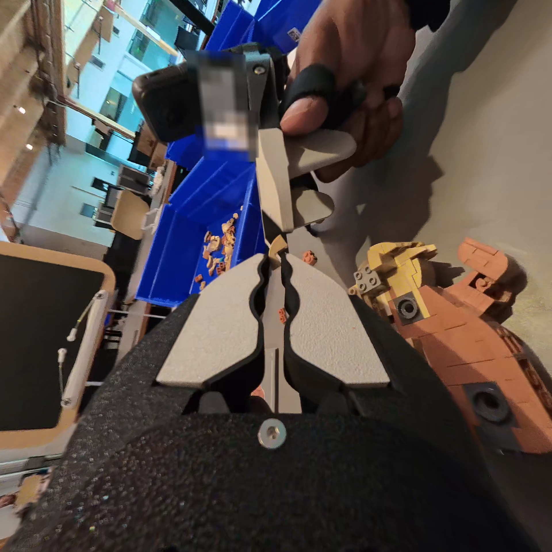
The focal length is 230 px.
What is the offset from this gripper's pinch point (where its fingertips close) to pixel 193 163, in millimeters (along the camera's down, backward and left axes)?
(-289, -475, 220)

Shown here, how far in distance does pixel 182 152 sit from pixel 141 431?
663 mm

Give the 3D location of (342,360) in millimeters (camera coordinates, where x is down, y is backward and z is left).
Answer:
(25, -69, -20)

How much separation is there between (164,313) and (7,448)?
1456 millimetres

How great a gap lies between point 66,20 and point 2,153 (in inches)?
114.18

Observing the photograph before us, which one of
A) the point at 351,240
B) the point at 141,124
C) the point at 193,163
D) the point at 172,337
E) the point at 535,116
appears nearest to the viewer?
the point at 172,337

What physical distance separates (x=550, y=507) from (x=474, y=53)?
0.28 meters

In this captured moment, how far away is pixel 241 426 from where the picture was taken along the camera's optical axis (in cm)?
5.0

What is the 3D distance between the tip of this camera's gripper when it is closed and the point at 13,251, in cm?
56.4

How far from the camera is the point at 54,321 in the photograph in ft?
1.42

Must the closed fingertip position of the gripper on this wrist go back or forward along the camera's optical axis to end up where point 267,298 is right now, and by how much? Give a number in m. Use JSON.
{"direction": "forward", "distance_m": 0.156}

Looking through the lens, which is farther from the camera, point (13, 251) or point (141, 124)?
point (141, 124)

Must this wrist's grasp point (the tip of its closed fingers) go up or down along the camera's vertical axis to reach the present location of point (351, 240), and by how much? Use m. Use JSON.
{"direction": "up", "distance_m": 0.023}

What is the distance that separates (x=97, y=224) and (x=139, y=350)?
330.4cm

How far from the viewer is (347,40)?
0.460 ft

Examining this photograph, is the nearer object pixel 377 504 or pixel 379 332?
pixel 377 504

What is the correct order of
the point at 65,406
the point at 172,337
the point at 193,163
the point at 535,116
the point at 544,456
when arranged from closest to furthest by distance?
the point at 172,337 → the point at 544,456 → the point at 535,116 → the point at 65,406 → the point at 193,163

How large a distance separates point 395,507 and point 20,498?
19.983 feet

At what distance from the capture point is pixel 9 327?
40.7 centimetres

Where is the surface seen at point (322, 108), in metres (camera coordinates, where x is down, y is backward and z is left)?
(-0.091, -0.126, -0.025)

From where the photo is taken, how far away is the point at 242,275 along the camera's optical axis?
0.11m

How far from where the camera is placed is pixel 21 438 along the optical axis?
1.280 ft

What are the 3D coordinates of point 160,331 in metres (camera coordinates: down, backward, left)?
(0.019, -0.078, 0.039)

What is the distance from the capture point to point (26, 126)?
4936 millimetres

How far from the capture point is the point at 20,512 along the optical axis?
345.7 centimetres

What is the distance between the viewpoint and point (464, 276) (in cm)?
14.5

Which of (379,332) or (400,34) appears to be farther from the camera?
(400,34)
